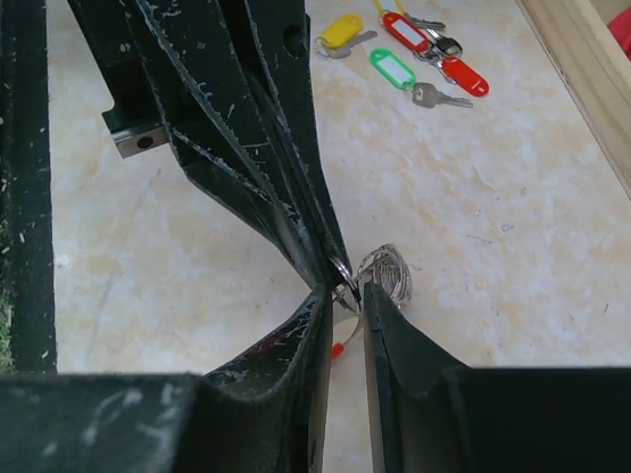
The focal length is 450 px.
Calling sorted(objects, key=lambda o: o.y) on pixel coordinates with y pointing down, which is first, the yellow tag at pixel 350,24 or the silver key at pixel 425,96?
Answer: The yellow tag
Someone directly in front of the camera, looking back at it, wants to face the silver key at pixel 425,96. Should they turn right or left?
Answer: Left
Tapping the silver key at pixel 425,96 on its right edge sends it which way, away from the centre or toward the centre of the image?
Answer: Toward the centre
